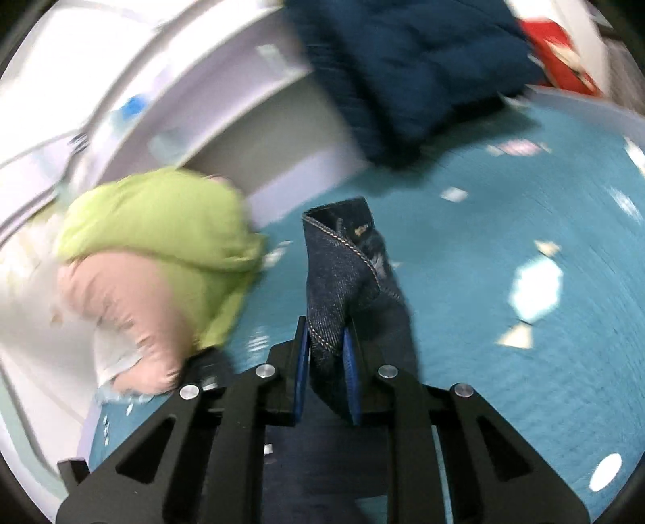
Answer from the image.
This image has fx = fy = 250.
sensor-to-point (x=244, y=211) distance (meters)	0.629
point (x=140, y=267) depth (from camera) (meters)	0.432
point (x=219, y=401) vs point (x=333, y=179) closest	point (x=219, y=401)
